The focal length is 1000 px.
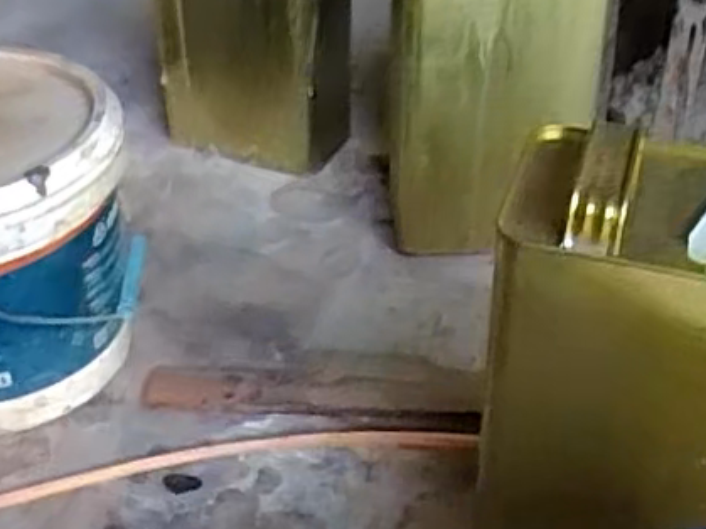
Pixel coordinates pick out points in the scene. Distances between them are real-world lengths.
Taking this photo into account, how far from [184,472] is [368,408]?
132 millimetres

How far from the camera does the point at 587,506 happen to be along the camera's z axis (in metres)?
0.521

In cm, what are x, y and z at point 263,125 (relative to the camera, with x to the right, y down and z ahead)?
(-9.0, -14.1, 100.1)

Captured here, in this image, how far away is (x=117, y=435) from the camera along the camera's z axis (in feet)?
2.242

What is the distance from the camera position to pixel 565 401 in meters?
0.491

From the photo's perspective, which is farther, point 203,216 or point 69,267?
point 203,216

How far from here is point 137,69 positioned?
1.128 m

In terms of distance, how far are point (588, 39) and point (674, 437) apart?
0.356 metres

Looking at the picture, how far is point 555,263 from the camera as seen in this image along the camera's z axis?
0.429m

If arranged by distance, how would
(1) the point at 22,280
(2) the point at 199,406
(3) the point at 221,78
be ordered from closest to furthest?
(1) the point at 22,280 < (2) the point at 199,406 < (3) the point at 221,78

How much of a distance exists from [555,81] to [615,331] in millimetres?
347

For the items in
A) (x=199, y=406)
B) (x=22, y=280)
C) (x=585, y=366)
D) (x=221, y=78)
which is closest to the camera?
(x=585, y=366)

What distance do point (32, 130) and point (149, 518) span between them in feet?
0.850

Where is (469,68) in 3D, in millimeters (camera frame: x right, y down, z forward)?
(83, -141, 710)

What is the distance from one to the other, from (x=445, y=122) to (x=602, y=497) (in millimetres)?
337

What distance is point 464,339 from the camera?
29.55 inches

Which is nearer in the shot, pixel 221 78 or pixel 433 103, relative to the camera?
pixel 433 103

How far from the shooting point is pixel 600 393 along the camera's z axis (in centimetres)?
47.7

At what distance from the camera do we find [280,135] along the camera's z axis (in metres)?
1.005

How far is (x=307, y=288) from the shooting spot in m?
0.808

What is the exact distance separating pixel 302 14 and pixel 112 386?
365 mm

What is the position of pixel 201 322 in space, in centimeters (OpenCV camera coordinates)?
(-11.8, 4.5, 77.3)

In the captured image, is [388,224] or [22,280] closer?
[22,280]
